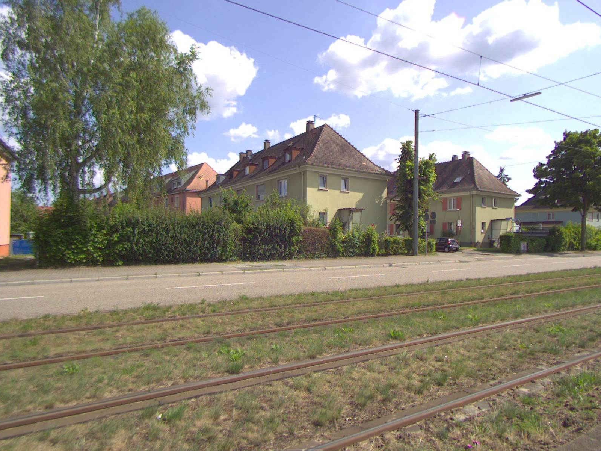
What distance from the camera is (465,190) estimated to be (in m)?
42.6

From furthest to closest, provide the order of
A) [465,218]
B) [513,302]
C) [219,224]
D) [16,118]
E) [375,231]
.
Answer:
1. [465,218]
2. [375,231]
3. [219,224]
4. [16,118]
5. [513,302]

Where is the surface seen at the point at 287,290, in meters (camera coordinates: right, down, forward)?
(-0.36, 1.69, 9.99)

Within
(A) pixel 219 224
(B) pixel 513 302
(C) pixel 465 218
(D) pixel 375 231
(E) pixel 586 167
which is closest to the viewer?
(B) pixel 513 302

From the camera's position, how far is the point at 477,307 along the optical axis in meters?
7.35

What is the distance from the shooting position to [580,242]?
3846 cm

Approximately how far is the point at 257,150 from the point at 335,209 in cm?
1813

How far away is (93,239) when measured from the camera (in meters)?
17.2

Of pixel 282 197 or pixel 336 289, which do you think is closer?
pixel 336 289

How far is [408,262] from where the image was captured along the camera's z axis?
21.1 meters

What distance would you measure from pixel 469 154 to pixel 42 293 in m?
47.2

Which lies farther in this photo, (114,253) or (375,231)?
(375,231)

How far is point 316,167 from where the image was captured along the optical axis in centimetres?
2862

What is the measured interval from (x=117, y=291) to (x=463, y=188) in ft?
133

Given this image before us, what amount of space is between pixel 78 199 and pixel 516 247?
36.7 meters

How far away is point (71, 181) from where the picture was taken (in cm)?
1813

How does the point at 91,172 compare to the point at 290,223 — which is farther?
the point at 290,223

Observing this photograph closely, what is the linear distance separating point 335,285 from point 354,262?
955 centimetres

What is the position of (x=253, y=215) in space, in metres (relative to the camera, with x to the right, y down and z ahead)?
(-2.76, -0.55, 21.62)

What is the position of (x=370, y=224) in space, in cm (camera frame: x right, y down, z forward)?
(496, -4, 2626)

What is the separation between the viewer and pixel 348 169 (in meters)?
30.1

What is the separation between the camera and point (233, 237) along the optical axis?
20.8m

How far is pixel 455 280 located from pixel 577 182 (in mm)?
38568
